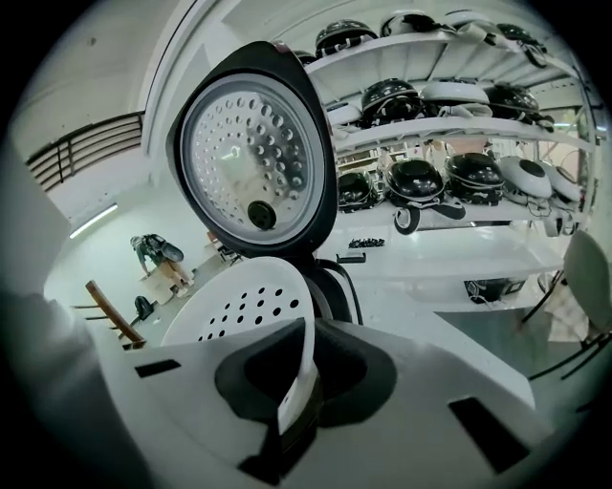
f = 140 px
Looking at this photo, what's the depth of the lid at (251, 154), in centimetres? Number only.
15.1
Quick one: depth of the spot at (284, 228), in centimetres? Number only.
20.4
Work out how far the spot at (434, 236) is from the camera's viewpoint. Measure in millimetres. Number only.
1010
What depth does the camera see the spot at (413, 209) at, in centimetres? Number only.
61.9
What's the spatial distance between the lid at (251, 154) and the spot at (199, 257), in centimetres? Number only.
454.1
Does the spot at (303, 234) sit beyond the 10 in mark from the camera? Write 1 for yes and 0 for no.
0
